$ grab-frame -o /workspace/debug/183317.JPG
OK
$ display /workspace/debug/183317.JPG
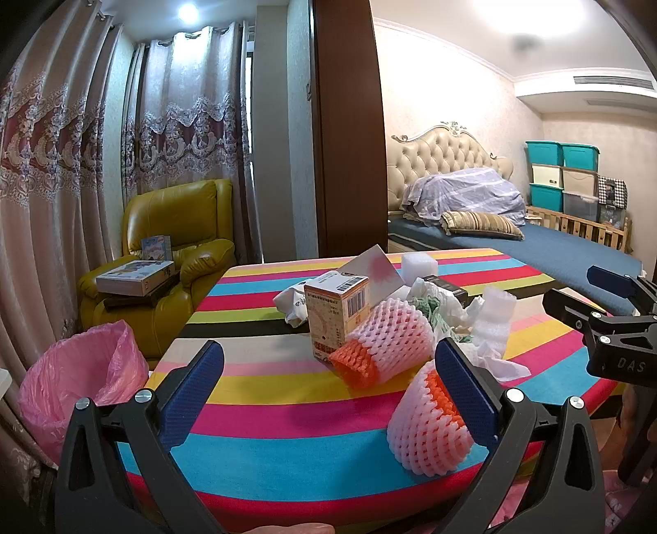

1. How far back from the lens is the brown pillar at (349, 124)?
The brown pillar at (349, 124) has a depth from the camera of 80.9 cm.
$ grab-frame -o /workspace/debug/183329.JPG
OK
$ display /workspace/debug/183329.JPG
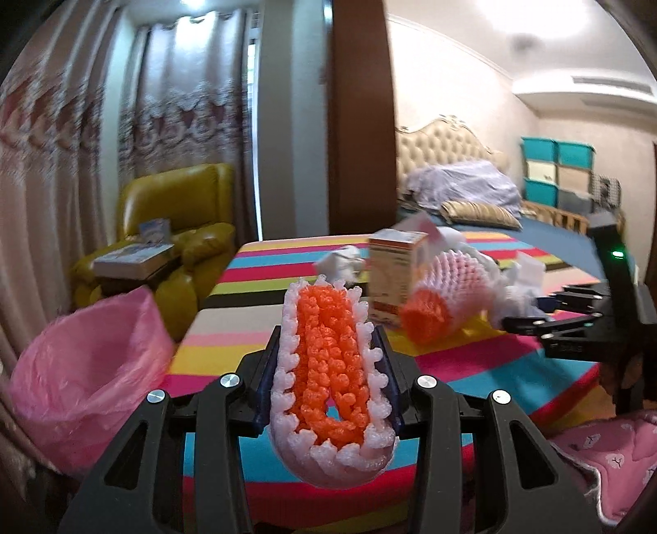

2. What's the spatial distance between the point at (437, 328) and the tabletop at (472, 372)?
The tabletop at (472, 372) lies at a distance from the point at (437, 328) of about 5.7 cm.
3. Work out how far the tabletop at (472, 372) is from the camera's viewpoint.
The tabletop at (472, 372) has a depth from the camera of 19.7 cm.
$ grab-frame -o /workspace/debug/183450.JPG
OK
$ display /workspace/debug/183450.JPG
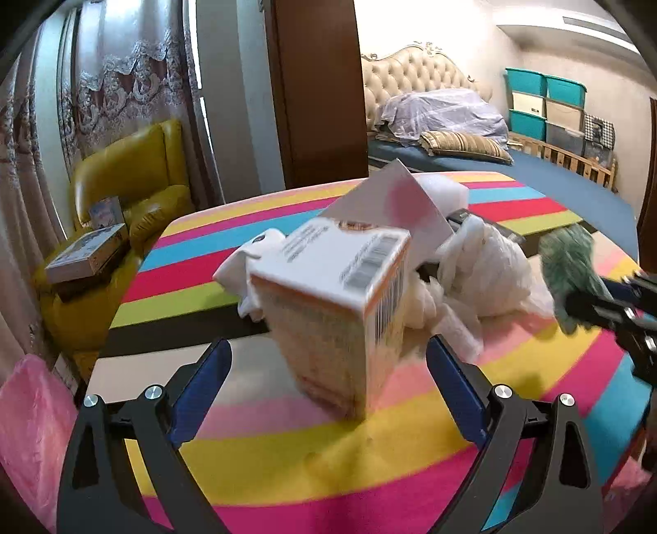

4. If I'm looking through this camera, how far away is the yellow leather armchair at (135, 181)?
The yellow leather armchair at (135, 181) lies at roughly 101.8 cm from the camera.
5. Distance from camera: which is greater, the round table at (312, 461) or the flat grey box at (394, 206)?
Seen from the camera, of the round table at (312, 461) and the flat grey box at (394, 206) the further one is the flat grey box.
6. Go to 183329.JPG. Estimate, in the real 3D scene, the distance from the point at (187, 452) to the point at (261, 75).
A string stretched from the point at (187, 452) to the point at (261, 75) would measure 189.5 cm.
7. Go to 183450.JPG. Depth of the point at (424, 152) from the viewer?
Relative to the camera, the point at (424, 152) sits at a depth of 132.7 cm.
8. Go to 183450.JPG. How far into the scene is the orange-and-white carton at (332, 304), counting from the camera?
The orange-and-white carton at (332, 304) sits 8.0 cm from the camera.
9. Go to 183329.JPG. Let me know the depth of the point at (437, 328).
Along the camera's viewing axis, the point at (437, 328) is 21.2 cm out.
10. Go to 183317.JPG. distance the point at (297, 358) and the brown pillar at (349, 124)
From the point at (297, 358) to the brown pillar at (349, 124) it is 83.0 cm.
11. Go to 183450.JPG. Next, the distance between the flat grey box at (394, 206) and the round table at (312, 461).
The distance separating the flat grey box at (394, 206) and the round table at (312, 461) is roughly 16.4 cm.
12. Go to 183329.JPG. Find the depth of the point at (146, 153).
Measured from the camera, the point at (146, 153) is 137.8 cm away.
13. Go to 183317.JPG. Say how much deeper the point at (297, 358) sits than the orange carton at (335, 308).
Relative to the orange carton at (335, 308), the point at (297, 358) is further back by 4.7 cm.
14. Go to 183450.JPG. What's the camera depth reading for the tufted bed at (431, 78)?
The distance from the camera to the tufted bed at (431, 78) comes out to 165.1 cm.
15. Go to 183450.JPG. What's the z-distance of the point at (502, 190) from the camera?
The camera sees the point at (502, 190) at a depth of 42.3 cm.
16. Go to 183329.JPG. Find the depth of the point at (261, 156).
The z-distance from the camera to the point at (261, 156) is 150.4 cm.
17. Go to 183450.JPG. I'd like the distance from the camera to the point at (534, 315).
The point at (534, 315) lies at roughly 17.0 cm from the camera.
